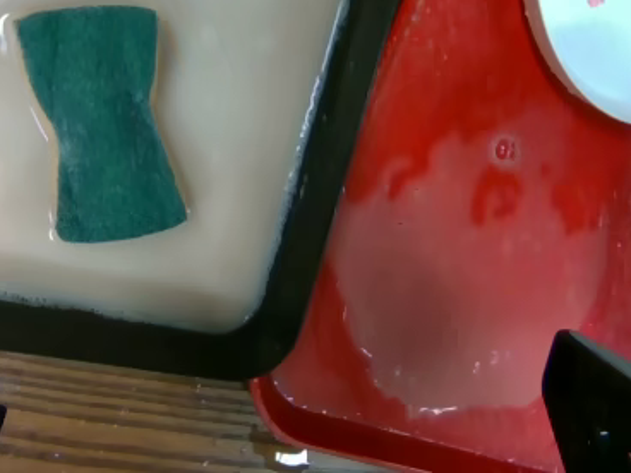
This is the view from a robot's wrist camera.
<question>Tell me how much farther the gripper must advance to line up with the red tray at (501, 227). Give it in m. No need to be exact.</question>
<answer>0.20 meters</answer>
<question>Tell me how much farther the gripper must advance to line up with the green sponge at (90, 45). Give it in m. No need to be exact.</question>
<answer>0.16 meters</answer>
<question>how far is the red tray off the gripper centerline, left or right? Give it in m. No need to be exact.</question>
<answer>right: 0.13 meters</answer>
<question>Which side of the fingers is the green sponge on, and how far over? Give it in m. No need to be exact.</question>
<answer>left: 0.07 meters</answer>
